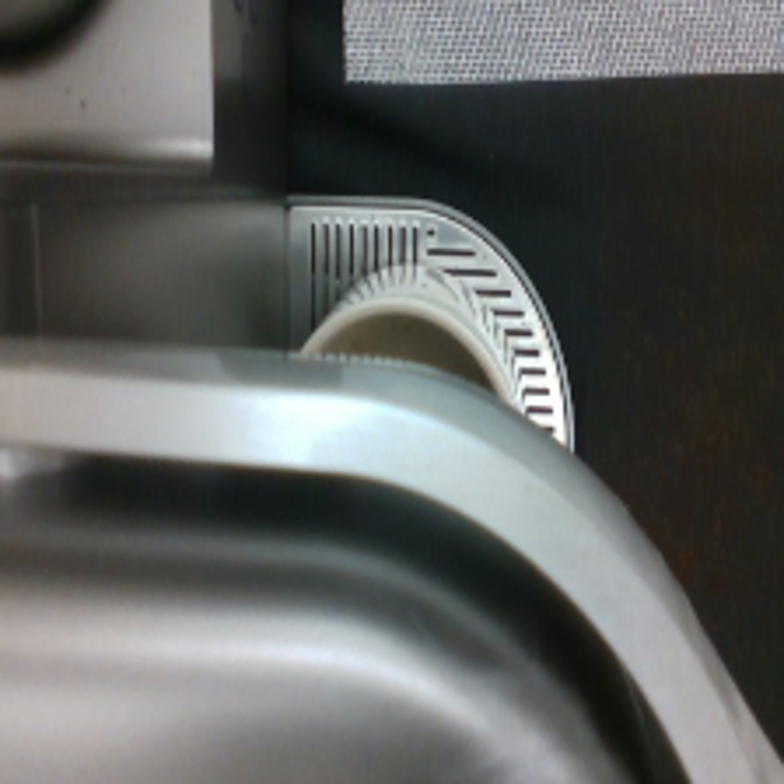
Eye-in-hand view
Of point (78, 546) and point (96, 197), point (78, 546) is higher.
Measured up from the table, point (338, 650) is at 302 mm.
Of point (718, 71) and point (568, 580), point (568, 580) is higher.
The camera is 397 mm above the table.
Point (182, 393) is 289 mm above the table.
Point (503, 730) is 304 mm above the table.
